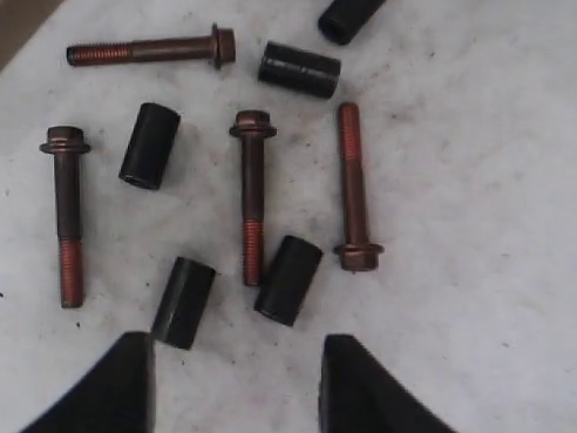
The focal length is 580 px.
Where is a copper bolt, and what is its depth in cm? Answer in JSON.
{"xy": [217, 47], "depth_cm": 23.6}
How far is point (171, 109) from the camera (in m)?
0.243
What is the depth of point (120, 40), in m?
0.247
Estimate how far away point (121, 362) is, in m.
0.099
